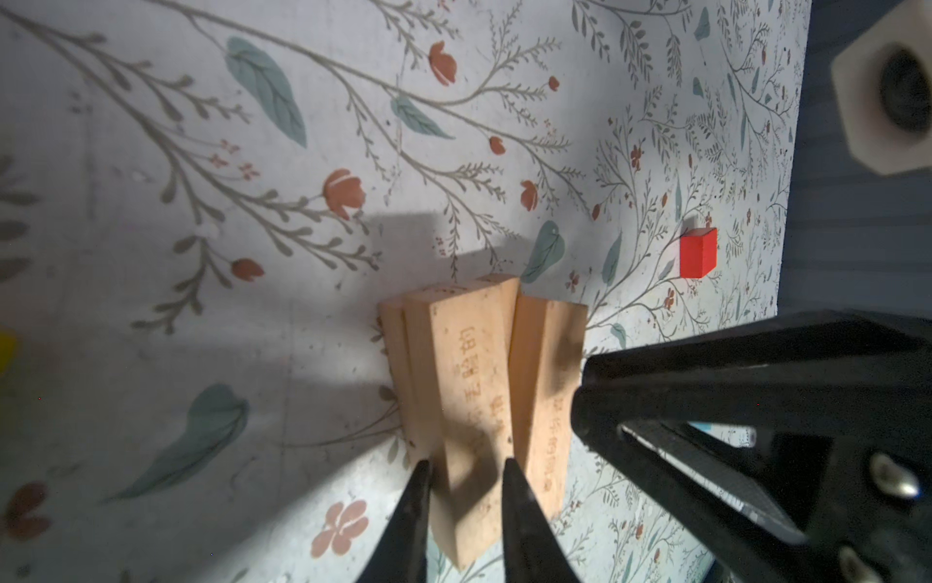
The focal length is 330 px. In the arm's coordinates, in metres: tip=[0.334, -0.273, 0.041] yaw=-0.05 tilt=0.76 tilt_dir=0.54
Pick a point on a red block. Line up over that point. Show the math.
Red block: pixel (700, 239)
Going straight down, the gripper lands at: (464, 481)
Error right in the image ≈ 0.223 m
Error up in the image ≈ 0.076 m
Image right, in the arm's axes = (cos(yaw), sin(yaw)) = (cos(-0.05), sin(-0.05)) = (0.999, -0.050)
Image up, in the arm's axes = (-sin(yaw), cos(yaw)) = (0.050, 0.999)
Move = error right · image right + error up · image up = 0.223 · (0.999, -0.050) + 0.076 · (0.050, 0.999) = (0.227, 0.065) m
New position = tip + move = (0.334, -0.273) + (0.227, 0.065) = (0.561, -0.208) m
Length of the move = √(0.227² + 0.065²) = 0.236 m
Lined up to begin with (within 0.02 m)? 0.236 ≥ 0.02, so no
